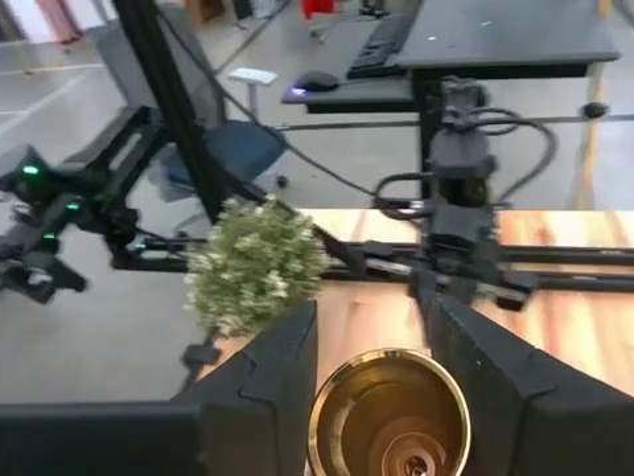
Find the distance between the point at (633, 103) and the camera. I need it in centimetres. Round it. 248 centimetres, roughly.
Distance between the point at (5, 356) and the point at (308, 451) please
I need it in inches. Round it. Estimated: 91 inches.
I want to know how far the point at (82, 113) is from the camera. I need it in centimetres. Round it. Maybe 377 centimetres.
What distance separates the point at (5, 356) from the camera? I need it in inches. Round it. Depth: 74 inches.
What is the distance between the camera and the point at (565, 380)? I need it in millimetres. Close to 62 millimetres.
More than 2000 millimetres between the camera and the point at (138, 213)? no
